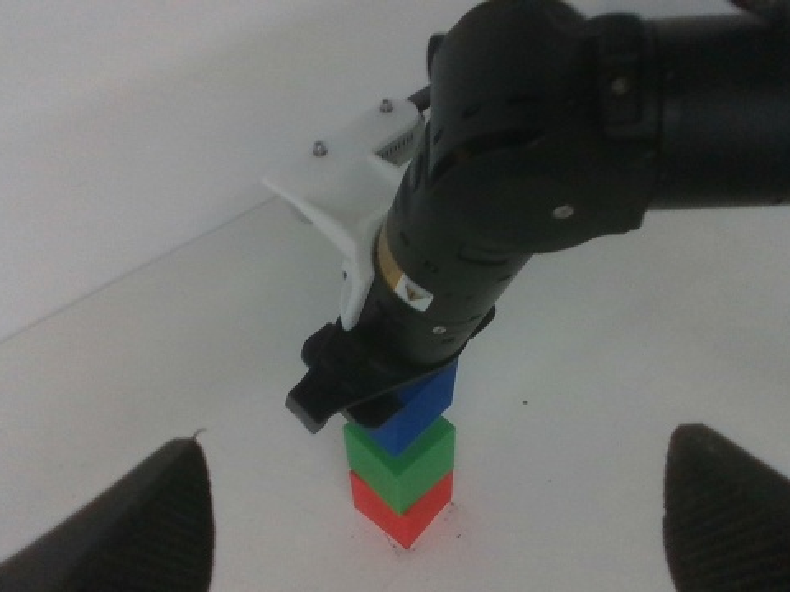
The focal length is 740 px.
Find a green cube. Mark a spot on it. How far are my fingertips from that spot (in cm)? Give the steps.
Where the fingertips would meet: at (437, 490), depth ≈ 11.9 cm
Green cube: at (400, 476), depth ≈ 44.5 cm
Forward = object depth - fingertip depth = 44.5 - 11.9 = 32.6 cm
Right of the fingertips ≈ -1.1 cm
Down from the fingertips ≈ 7.6 cm
Total distance = √(forward² + right² + down²) = √(32.6² + (-1.1)² + 7.6²) = 33.5 cm
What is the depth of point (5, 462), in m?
0.574
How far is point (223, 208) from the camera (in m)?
0.747
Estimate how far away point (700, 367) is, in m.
0.619
